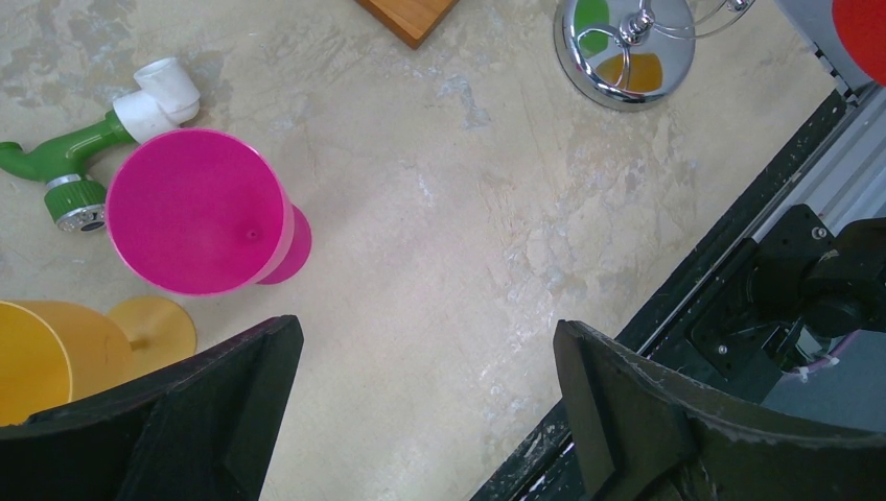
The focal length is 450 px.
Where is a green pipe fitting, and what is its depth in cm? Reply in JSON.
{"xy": [50, 166], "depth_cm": 32.9}
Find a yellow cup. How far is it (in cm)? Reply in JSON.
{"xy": [75, 350], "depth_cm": 21.2}
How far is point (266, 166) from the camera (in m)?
0.228
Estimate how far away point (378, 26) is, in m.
0.408
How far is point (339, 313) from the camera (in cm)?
39.0
